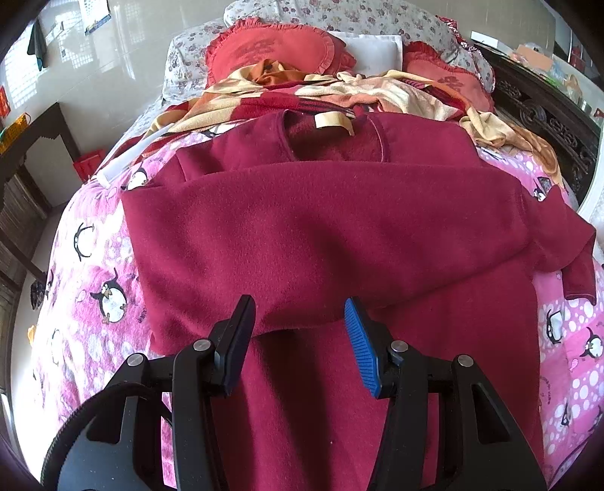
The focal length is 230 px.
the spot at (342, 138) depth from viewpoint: 21.6 cm
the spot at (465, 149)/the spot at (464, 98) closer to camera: the spot at (465, 149)
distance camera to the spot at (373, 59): 47.8 cm
